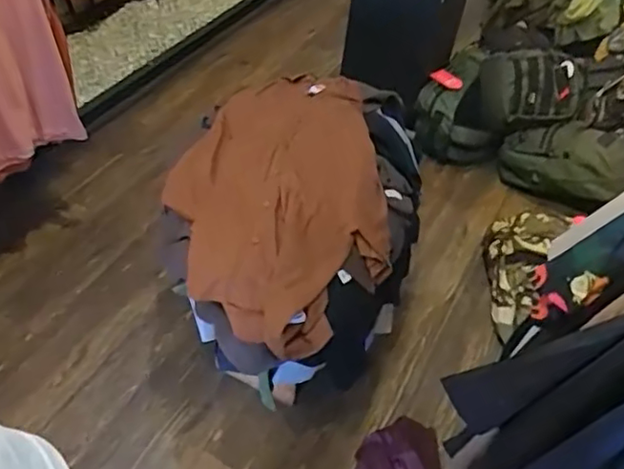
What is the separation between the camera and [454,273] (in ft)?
6.387

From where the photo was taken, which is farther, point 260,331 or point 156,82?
point 156,82

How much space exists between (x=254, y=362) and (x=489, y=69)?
4.326 feet

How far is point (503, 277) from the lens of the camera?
1.717m

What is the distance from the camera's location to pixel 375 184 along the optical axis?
1253 millimetres

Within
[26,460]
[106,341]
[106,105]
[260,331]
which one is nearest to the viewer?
[26,460]

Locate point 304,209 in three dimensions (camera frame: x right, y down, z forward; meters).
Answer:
(-0.015, -0.049, 1.212)

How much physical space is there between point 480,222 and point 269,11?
3.965ft

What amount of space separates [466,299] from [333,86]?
0.859 meters

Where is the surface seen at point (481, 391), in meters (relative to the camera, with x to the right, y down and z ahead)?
(0.204, 0.189, 0.758)

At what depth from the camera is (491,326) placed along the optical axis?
1.788 m

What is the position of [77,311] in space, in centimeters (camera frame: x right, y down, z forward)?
(-68.0, 22.4, 176.7)

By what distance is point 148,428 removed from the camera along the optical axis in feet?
5.035

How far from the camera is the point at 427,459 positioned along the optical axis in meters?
1.559

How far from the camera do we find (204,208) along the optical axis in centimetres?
124.7

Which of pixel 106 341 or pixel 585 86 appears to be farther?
pixel 585 86

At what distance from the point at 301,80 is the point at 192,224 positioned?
432 millimetres

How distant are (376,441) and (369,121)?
0.790 meters

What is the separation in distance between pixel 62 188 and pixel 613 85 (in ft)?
6.044

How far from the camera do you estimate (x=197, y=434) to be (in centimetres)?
152.6

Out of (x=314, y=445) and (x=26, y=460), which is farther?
(x=314, y=445)

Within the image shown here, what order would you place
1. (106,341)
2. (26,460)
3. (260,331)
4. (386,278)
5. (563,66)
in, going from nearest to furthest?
(26,460) < (260,331) < (386,278) < (106,341) < (563,66)

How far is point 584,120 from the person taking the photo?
2.059m
